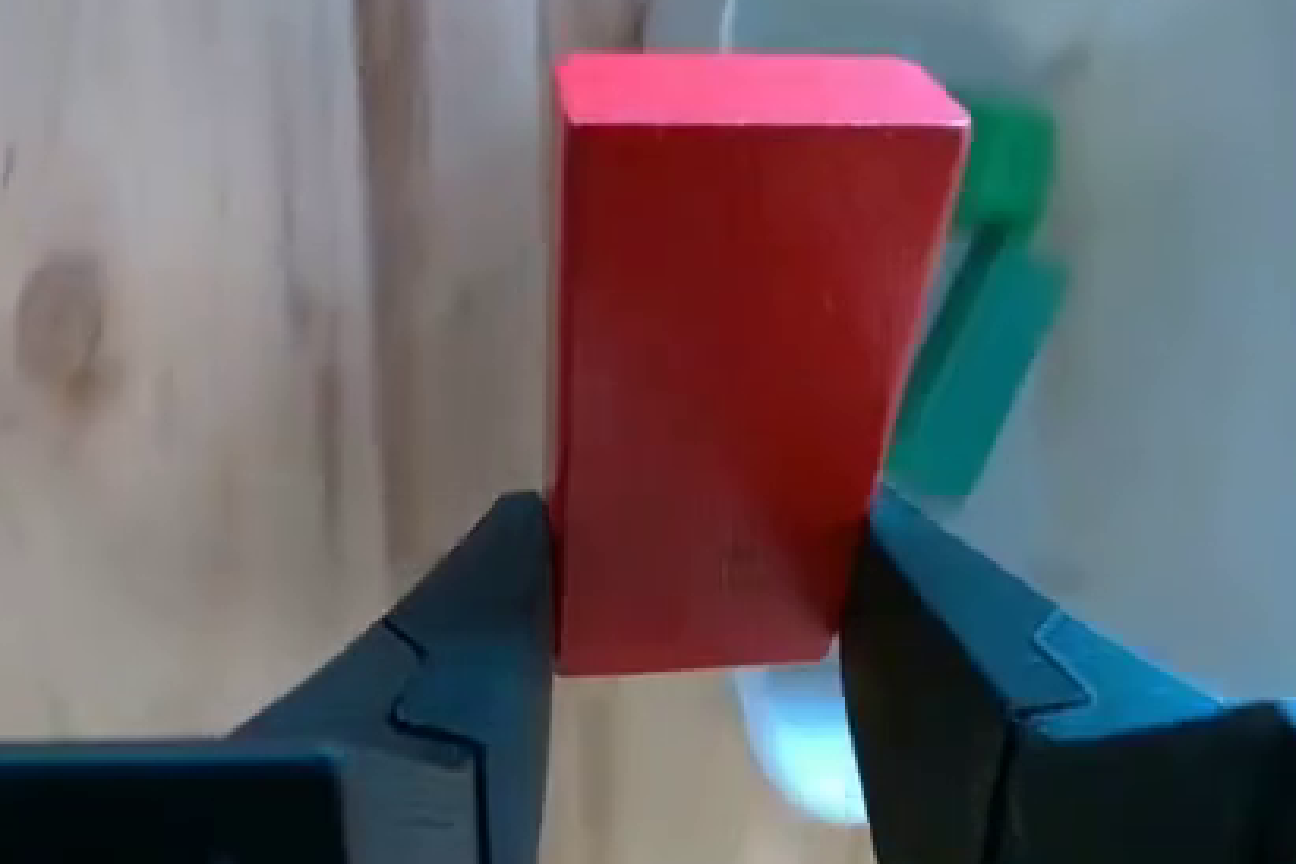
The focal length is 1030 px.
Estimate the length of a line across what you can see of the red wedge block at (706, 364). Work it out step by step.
True size: about 2.9 cm
Edge pixels: (556, 361), (902, 369)
Apparent size = sqrt((902 - 556)^2 + (369 - 361)^2) = 346 px
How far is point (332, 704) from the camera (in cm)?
6.3
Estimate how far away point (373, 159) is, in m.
0.24
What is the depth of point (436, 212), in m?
0.24
